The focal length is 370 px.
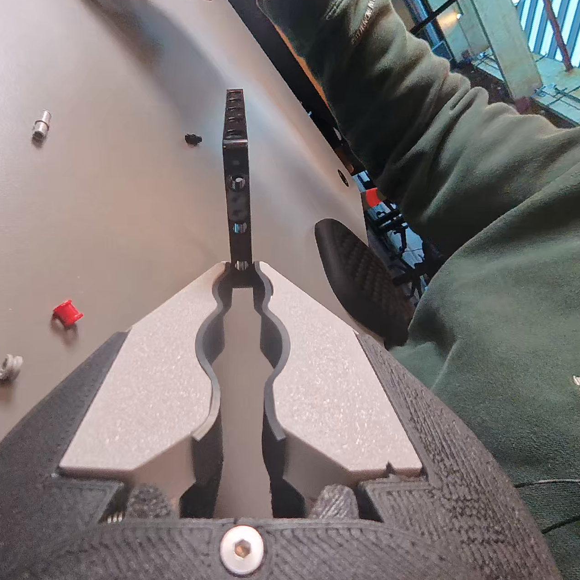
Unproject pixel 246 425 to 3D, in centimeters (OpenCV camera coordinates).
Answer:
(-2.4, 7.0, 18.4)

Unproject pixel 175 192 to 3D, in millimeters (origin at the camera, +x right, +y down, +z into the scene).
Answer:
(-74, -61, 224)

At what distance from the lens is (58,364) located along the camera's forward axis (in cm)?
11.8

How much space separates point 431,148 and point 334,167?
0.256 meters

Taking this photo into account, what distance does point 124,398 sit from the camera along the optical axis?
0.073 m

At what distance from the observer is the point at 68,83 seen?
0.611ft

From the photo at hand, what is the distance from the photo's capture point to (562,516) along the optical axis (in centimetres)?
23.2

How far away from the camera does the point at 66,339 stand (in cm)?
12.5

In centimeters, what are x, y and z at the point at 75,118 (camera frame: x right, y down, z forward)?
(-11.2, -8.9, 17.9)

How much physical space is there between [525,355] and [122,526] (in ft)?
0.999

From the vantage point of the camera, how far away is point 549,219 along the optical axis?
0.338 m

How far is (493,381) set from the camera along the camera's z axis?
0.288 m

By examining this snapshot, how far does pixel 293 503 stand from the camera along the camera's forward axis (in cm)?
17.7

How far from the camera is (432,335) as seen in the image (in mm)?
371
